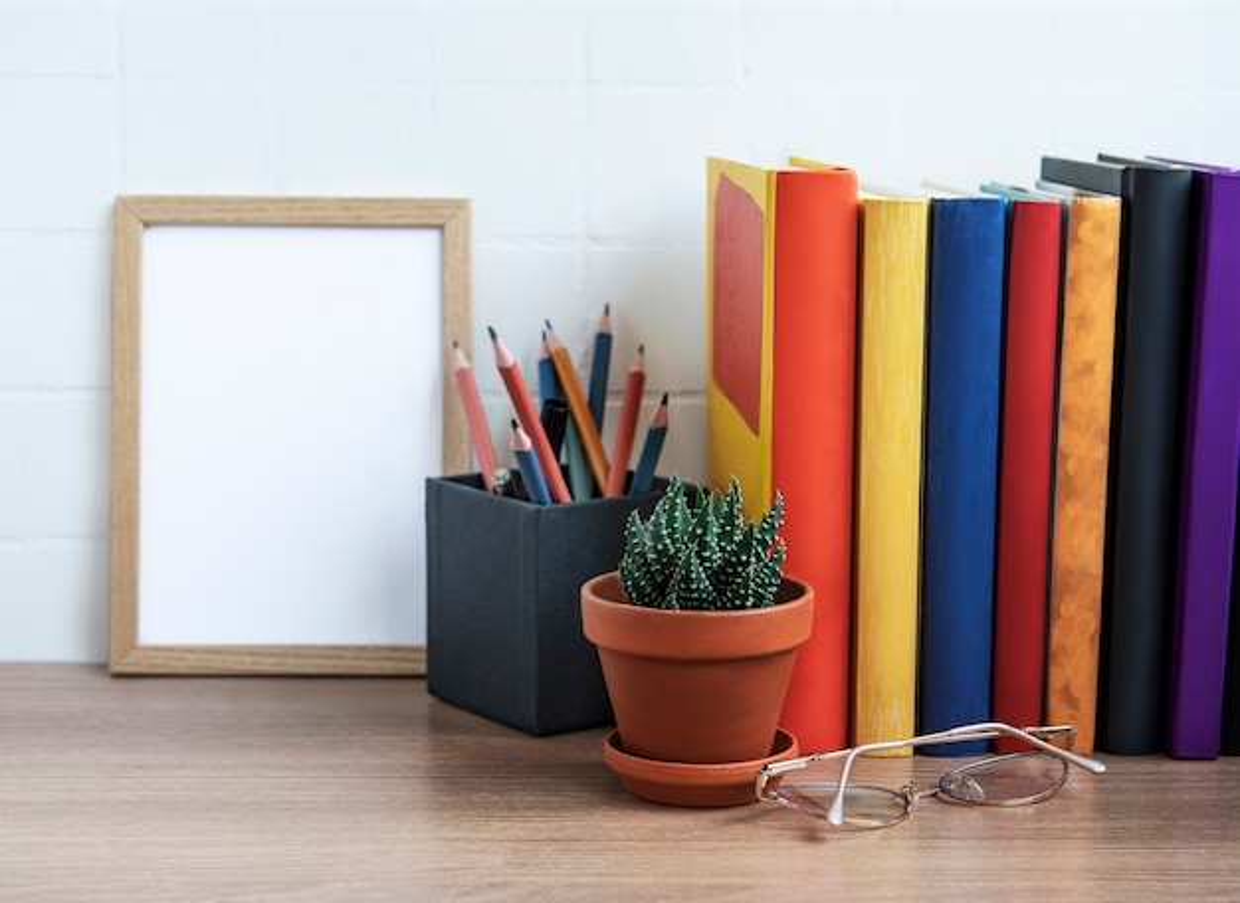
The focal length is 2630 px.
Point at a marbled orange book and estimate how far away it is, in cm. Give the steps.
Position in the image: (1082, 462)
Edges: (1074, 747), (1094, 197)
Size in the image = sqrt((1094 - 1074)**2 + (747 - 197)**2) = 550 px
Real size ~ 22.1 cm
Distance from the camera = focal length * real size / size in the image = 2630 * 22.1 / 550 = 105.7 cm
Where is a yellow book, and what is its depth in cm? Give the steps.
Position in the image: (888, 464)
Edges: (884, 737), (892, 195)
Size in the image = sqrt((892 - 884)**2 + (737 - 195)**2) = 542 px
Real size ~ 21.6 cm
Distance from the camera = focal length * real size / size in the image = 2630 * 21.6 / 542 = 104.8 cm
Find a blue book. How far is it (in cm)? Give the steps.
Position in the image: (961, 462)
Edges: (953, 751), (969, 197)
Size in the image = sqrt((969 - 953)**2 + (751 - 197)**2) = 554 px
Real size ~ 22.2 cm
Distance from the camera = focal length * real size / size in the image = 2630 * 22.2 / 554 = 105.4 cm
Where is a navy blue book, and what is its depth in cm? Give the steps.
Position in the image: (1143, 442)
Edges: (1137, 751), (1143, 163)
Size in the image = sqrt((1143 - 1137)**2 + (751 - 163)**2) = 588 px
Real size ~ 23.6 cm
Distance from the camera = focal length * real size / size in the image = 2630 * 23.6 / 588 = 105.6 cm
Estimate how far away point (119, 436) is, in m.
1.190
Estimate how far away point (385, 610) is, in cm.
120.0
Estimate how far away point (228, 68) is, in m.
1.192
